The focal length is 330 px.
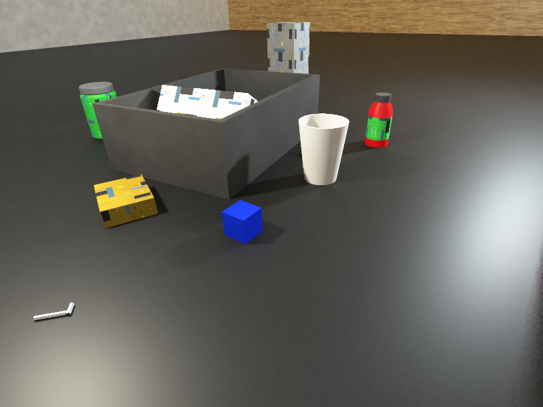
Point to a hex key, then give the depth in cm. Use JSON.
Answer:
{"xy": [55, 314], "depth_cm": 31.6}

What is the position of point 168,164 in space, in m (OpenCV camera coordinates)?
(-0.166, -0.063, 0.531)

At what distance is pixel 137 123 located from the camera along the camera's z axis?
52.0 centimetres

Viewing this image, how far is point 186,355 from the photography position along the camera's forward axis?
0.280 meters

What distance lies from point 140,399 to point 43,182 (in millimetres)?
475

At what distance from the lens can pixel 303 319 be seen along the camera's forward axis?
0.310 m

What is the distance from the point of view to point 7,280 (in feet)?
1.191

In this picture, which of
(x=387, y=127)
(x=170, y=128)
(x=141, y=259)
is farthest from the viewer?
(x=387, y=127)

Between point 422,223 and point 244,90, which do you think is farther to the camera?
point 244,90

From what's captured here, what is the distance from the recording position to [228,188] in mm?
495

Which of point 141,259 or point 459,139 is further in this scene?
point 459,139

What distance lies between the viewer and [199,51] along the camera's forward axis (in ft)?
7.312

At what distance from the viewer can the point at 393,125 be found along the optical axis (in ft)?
2.608

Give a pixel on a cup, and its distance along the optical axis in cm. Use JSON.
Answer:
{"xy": [322, 146], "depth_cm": 49.6}

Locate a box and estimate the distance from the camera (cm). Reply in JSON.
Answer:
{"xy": [125, 200], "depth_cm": 45.4}

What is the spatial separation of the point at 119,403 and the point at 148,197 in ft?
0.893

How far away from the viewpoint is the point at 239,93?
22.27 inches

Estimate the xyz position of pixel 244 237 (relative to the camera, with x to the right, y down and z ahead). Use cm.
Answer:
(-3.3, 4.1, 40.4)

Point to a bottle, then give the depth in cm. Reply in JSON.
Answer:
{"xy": [379, 121], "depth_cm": 64.6}

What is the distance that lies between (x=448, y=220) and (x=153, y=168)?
0.458m

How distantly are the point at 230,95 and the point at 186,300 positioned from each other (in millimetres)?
373
